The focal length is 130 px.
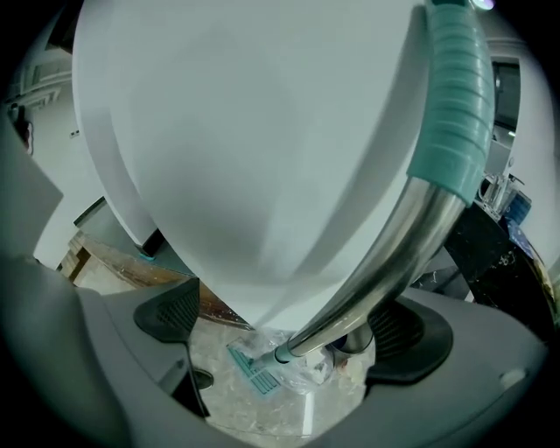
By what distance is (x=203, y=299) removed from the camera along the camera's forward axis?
1.652 ft

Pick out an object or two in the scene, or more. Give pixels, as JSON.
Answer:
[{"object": "pole", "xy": [385, 262]}]

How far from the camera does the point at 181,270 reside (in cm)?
60.4

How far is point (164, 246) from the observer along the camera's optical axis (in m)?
0.72

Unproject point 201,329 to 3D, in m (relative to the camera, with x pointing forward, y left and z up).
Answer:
(0.595, 0.484, -0.686)

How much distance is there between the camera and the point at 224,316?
45.7 cm

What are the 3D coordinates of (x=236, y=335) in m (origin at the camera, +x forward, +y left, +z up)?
(0.587, 0.250, -0.673)

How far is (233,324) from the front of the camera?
49.8 cm

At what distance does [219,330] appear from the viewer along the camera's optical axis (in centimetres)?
60.2

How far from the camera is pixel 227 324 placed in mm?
539

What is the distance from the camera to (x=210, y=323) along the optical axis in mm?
626
